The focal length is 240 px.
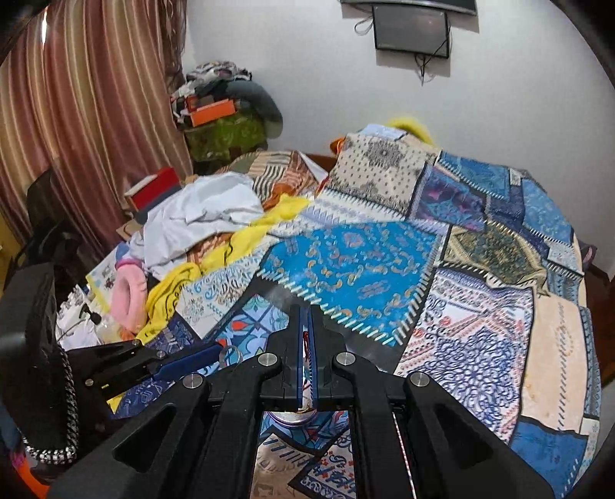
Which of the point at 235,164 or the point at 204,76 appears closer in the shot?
the point at 235,164

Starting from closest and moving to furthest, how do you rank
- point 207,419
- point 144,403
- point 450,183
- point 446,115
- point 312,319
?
point 207,419, point 312,319, point 144,403, point 450,183, point 446,115

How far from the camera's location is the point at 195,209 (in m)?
0.714

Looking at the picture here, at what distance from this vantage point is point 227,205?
0.769 metres

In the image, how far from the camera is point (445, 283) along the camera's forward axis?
0.275 metres

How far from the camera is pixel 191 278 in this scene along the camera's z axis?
0.568m

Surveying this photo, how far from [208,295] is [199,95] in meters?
1.449

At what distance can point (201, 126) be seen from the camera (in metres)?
1.274

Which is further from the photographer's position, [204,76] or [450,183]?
[204,76]

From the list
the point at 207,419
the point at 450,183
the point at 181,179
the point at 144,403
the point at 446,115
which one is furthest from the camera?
the point at 181,179

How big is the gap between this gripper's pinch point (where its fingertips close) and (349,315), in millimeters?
164

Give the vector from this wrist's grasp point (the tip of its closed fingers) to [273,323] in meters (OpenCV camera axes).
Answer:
(-0.032, 0.047, 0.148)

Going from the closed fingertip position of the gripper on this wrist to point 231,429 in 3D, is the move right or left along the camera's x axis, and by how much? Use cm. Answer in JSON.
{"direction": "left", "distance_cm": 1.9}

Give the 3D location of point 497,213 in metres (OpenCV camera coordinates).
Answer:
(0.510, -0.105, 0.446)

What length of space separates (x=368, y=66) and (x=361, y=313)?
1.377 m

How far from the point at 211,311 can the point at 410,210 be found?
46.1cm

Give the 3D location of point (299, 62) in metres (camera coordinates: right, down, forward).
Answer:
(0.000, -1.218, 1.148)

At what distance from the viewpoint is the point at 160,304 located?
507mm

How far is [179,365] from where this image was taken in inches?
5.41

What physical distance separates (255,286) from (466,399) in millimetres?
290

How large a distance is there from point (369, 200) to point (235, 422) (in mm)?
541

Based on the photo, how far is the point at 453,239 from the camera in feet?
1.208

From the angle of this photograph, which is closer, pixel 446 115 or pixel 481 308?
pixel 481 308

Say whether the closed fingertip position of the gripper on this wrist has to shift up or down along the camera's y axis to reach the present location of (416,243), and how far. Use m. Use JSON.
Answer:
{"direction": "up", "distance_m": 0.054}

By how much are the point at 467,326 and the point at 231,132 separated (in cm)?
154.4

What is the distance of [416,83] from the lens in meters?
0.927

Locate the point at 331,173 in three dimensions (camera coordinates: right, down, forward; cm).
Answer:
(8.5, -21.3, 60.4)
